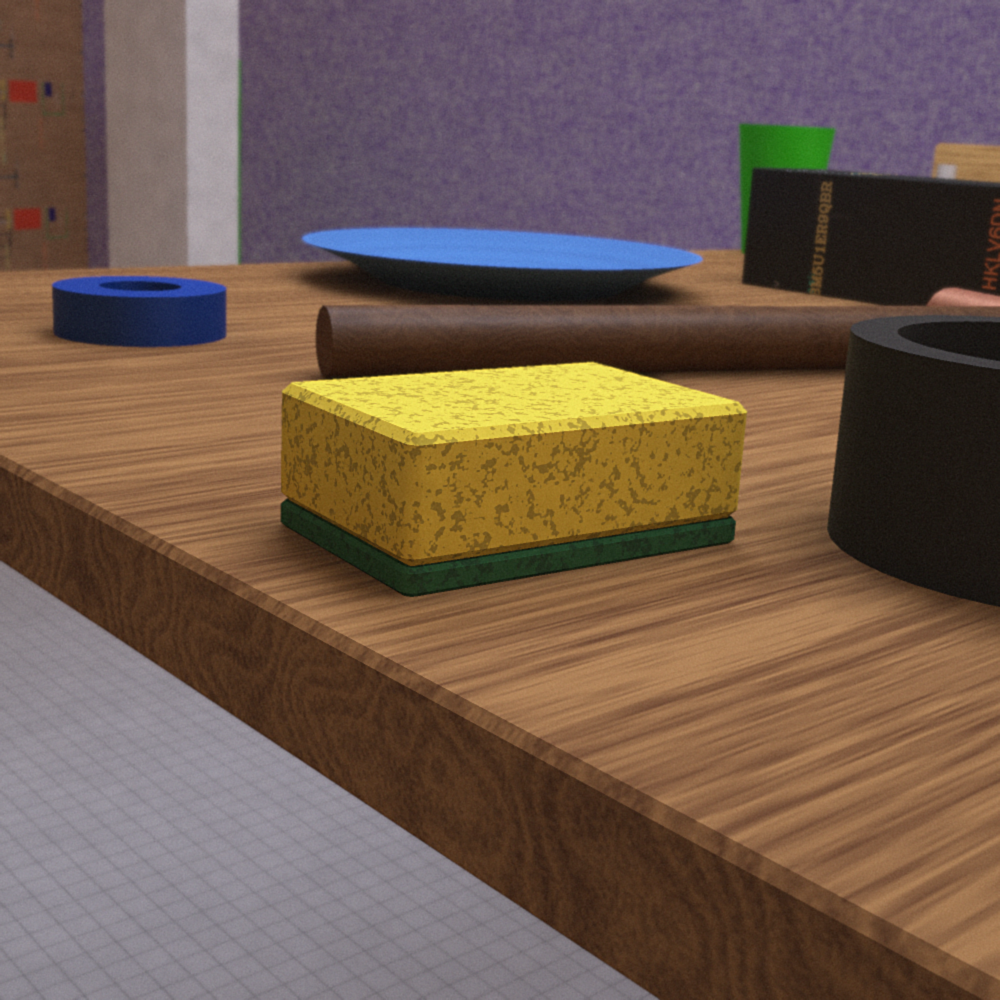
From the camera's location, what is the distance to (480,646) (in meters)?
0.250

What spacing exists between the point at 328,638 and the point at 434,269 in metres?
0.466

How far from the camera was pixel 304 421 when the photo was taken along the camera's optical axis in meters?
0.300

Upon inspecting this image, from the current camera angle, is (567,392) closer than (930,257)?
Yes

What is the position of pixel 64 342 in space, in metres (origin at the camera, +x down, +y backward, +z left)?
(-0.060, -0.535, 0.166)

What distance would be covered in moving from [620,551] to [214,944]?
1.305 m

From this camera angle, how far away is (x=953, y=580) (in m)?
0.291

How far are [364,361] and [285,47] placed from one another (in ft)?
11.721

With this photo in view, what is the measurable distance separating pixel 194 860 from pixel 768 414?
4.367 feet

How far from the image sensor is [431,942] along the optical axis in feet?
4.931

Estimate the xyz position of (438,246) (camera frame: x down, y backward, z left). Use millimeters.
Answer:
(-156, -864, 38)

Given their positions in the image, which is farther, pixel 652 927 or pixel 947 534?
pixel 947 534

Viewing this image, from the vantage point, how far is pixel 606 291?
0.744m

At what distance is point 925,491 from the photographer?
29.3 cm

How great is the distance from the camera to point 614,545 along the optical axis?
0.299 meters

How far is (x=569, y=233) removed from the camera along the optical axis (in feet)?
11.733

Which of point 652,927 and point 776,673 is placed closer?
point 652,927
